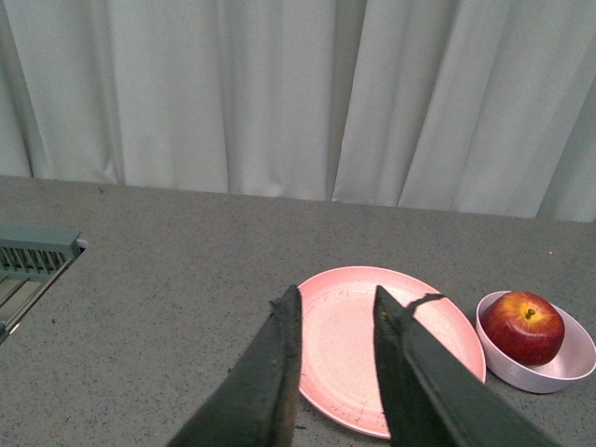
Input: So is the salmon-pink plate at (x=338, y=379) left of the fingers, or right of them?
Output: right
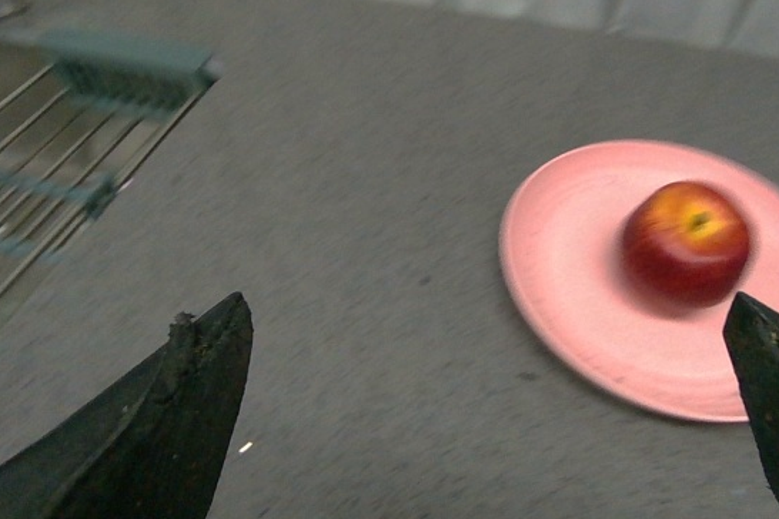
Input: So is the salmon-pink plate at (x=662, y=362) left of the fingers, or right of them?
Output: right
